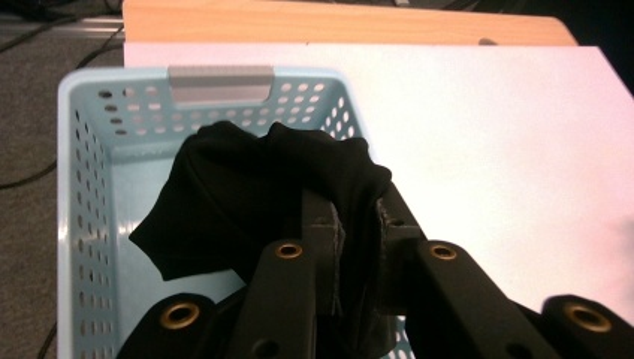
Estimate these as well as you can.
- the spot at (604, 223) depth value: 44 centimeters
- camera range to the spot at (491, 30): 58 centimeters
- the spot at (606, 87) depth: 57 centimeters
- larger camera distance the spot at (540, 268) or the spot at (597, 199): The spot at (597, 199)
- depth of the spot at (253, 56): 38 centimeters
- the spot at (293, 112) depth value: 32 centimeters
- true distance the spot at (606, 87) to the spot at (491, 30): 23 centimeters
